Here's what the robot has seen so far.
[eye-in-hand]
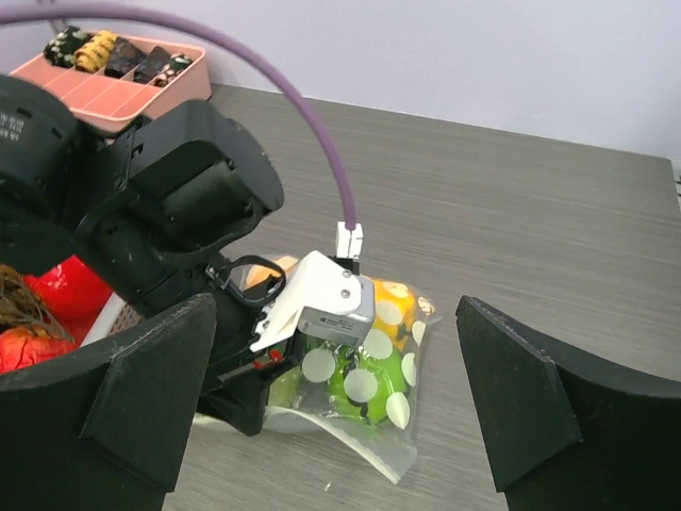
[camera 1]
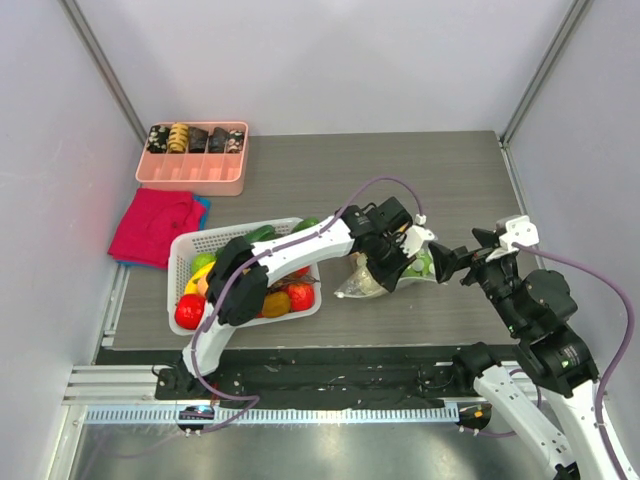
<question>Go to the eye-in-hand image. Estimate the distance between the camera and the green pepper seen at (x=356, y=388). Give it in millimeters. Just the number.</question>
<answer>370</answer>
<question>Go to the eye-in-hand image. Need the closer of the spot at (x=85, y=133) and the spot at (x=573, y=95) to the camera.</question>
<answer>spot at (x=85, y=133)</answer>
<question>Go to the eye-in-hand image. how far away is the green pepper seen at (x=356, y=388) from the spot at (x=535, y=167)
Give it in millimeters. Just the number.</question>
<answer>483</answer>
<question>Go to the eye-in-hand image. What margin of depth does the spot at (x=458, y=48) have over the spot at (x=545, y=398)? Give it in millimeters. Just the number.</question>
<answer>552</answer>
